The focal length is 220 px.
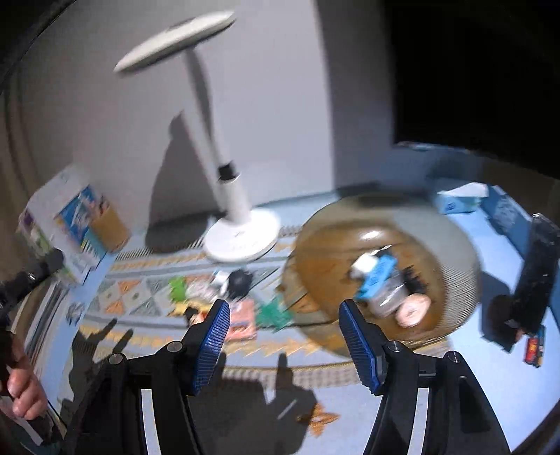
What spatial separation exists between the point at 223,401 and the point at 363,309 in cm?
21.7

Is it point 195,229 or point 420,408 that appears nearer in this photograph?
point 420,408

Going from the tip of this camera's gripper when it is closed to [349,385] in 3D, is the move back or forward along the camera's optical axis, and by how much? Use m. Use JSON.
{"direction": "forward", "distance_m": 0.071}

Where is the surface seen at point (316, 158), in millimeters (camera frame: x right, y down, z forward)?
(70, -184, 415)

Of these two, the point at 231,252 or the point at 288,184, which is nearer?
the point at 231,252

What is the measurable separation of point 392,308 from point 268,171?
35.1 cm

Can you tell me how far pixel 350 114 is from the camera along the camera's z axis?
34.6 centimetres

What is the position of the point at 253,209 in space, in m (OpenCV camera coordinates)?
(-0.068, -0.091, 0.494)

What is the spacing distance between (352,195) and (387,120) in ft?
0.62

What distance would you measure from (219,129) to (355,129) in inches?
10.18

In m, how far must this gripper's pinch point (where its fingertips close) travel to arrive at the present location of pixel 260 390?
0.16

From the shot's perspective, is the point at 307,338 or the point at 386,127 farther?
the point at 386,127

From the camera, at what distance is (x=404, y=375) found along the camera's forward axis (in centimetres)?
5.6

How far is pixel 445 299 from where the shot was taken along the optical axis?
244mm

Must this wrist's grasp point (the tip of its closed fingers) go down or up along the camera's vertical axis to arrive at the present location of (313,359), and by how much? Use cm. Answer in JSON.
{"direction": "down", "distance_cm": 9.8}

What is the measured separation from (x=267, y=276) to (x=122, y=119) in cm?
48.3

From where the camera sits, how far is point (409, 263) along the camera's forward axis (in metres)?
0.31

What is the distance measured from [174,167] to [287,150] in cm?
25.7

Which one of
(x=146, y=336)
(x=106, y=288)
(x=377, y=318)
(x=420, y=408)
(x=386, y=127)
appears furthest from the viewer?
(x=106, y=288)

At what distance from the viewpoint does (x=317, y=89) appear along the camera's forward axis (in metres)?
0.32

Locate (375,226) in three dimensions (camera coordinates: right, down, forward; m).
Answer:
(0.164, -0.038, 0.358)

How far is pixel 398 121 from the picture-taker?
0.853 feet

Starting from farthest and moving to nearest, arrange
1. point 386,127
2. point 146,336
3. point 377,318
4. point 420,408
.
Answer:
1. point 386,127
2. point 146,336
3. point 377,318
4. point 420,408

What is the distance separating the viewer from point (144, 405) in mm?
194

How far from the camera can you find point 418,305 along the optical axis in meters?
0.23

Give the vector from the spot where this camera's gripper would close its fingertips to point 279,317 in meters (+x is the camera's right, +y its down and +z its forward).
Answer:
(-0.004, 0.055, 0.146)

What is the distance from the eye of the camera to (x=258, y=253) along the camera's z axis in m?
0.37
